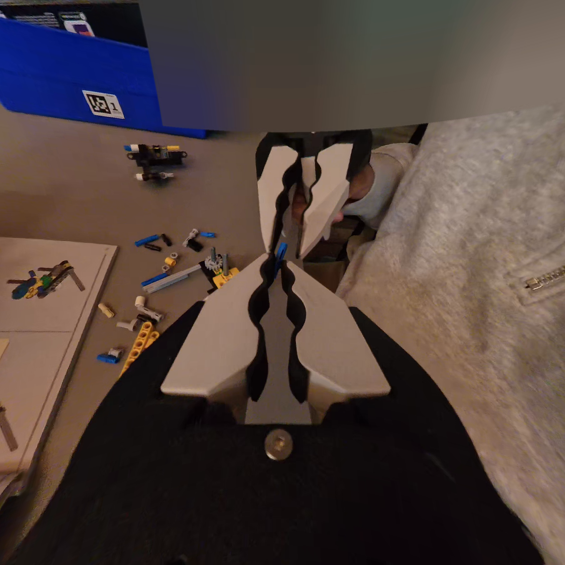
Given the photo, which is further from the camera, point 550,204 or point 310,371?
point 550,204

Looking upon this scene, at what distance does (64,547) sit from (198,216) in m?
0.29

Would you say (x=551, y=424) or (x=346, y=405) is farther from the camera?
(x=551, y=424)

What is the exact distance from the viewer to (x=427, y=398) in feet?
0.21

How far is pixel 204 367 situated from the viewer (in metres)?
0.07

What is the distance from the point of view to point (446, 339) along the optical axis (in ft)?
0.62

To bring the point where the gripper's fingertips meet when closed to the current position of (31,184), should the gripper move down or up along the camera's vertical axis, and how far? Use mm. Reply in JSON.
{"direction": "up", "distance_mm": 98}

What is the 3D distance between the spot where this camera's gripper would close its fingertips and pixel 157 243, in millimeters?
179

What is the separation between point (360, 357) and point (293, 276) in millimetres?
54

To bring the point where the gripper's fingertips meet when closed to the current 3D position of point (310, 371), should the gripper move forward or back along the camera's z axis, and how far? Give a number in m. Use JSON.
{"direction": "back", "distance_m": 0.083}

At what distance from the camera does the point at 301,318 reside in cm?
9.9

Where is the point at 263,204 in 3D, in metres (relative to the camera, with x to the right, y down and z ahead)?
(-0.013, -0.056, 0.170)

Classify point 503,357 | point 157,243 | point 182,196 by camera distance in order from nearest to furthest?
point 503,357, point 157,243, point 182,196

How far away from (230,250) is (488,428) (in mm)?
265

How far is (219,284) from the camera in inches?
8.48

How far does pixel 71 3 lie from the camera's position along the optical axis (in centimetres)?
27.7

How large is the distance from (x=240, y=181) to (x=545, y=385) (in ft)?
1.19

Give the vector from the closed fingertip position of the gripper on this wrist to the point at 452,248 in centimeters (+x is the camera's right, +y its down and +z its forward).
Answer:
(14.9, -1.5, 5.5)

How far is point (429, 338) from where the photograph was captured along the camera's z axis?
0.20 m

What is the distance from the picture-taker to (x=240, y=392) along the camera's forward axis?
6.9cm

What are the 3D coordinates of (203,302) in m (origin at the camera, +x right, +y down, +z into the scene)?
(-0.032, 0.008, 0.096)

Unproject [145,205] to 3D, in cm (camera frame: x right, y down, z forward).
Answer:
(-16.6, -9.4, 28.7)

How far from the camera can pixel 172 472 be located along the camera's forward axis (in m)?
0.05

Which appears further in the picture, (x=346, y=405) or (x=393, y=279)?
(x=393, y=279)

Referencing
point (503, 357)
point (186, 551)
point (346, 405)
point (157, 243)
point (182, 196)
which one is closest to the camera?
point (186, 551)

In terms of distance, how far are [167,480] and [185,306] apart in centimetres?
20.0

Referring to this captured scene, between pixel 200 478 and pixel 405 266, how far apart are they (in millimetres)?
239
